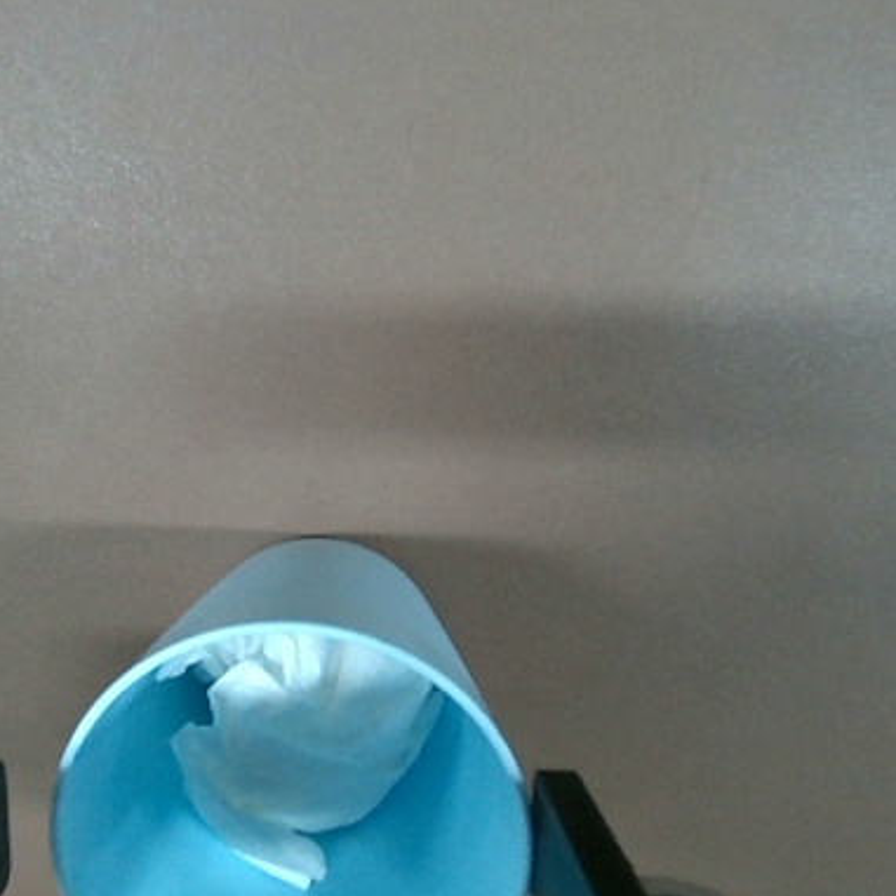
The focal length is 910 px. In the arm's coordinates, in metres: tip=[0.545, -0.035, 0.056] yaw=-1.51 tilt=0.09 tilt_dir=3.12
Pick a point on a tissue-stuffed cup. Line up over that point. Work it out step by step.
Tissue-stuffed cup: pixel (295, 819)
Where the gripper would land: (279, 748)
Error right in the picture ≈ 0.003 m
Error up in the picture ≈ -0.015 m
Picture right, in the arm's axes = (cos(yaw), sin(yaw)) = (cos(-1.51), sin(-1.51)) = (0.061, -0.998)
Picture up, in the arm's axes = (-sin(yaw), cos(yaw)) = (0.998, 0.061)
Move = error right × picture right + error up × picture up = 0.003 × (0.061, -0.998) + (-0.015) × (0.998, 0.061) = (-0.015, -0.004) m
Goal = tip + move = (0.545, -0.035) + (-0.015, -0.004) = (0.530, -0.039) m
Length of the move = √((-0.015)² + (-0.004)²) = 0.016 m
Lined up before moving (within 0.02 m)? 0.016 < 0.02, so yes
